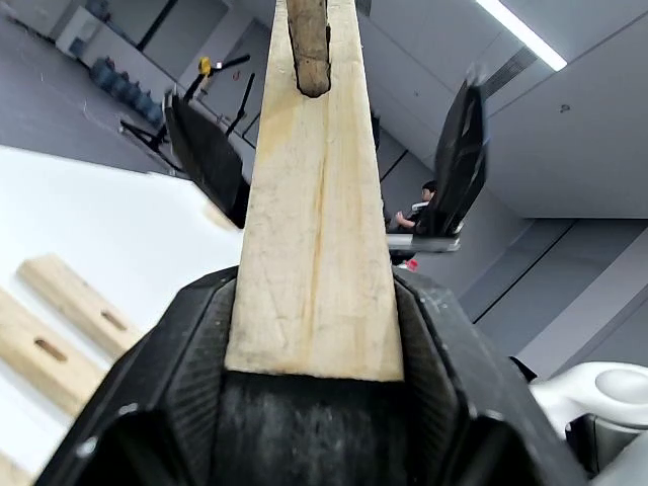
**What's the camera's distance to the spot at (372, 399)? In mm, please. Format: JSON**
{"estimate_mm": 67}

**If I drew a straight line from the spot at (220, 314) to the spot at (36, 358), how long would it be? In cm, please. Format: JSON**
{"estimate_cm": 28.3}

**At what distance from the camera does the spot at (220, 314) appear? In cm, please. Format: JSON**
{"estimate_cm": 6.8}

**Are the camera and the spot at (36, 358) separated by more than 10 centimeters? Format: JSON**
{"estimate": true}

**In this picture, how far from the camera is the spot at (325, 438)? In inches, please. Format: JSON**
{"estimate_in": 2.5}

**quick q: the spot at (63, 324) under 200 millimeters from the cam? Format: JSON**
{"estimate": false}

